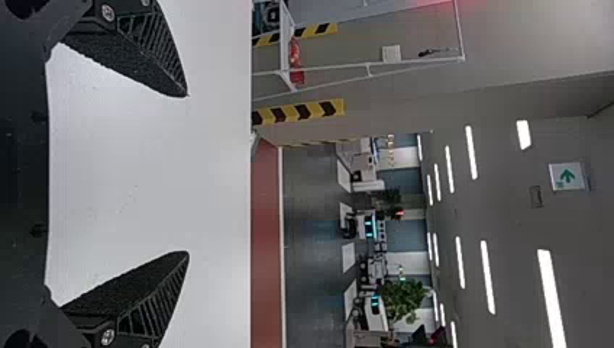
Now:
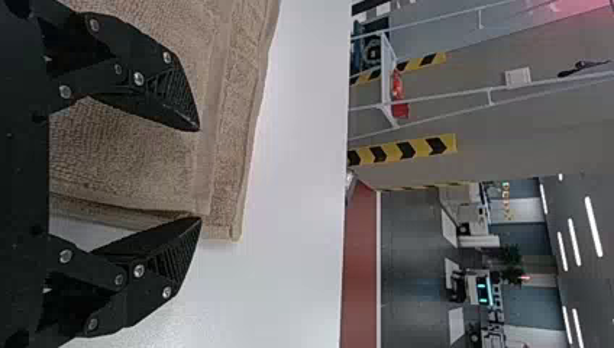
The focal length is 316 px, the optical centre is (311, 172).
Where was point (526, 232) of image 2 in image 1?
[405, 176]
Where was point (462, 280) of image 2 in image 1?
[353, 220]
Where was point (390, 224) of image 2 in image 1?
[291, 176]
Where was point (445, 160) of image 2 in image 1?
[335, 121]
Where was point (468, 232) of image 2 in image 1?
[360, 179]
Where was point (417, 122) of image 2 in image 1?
[312, 87]
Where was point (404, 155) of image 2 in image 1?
[301, 117]
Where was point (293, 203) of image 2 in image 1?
[220, 180]
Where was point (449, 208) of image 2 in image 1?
[344, 158]
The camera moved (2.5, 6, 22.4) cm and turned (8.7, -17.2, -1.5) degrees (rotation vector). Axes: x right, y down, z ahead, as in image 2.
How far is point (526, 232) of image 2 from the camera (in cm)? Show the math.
Match in image 1: (405, 176)
Lens distortion: small
Without the rotation = (405, 176) rotated by (-8.7, 17.2, 1.5) degrees = (524, 234)
Disparity in x = 524 − 526 = -2 px, too small to triangulate
Depth by eye ≈ 1094.4 cm
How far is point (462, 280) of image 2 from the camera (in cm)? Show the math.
Match in image 1: (353, 220)
Lens distortion: small
Without the rotation = (353, 220) rotated by (-8.7, 17.2, 1.5) degrees = (459, 281)
Disparity in x = 459 − 462 = -3 px, too small to triangulate
Depth by eye ≈ 621.4 cm
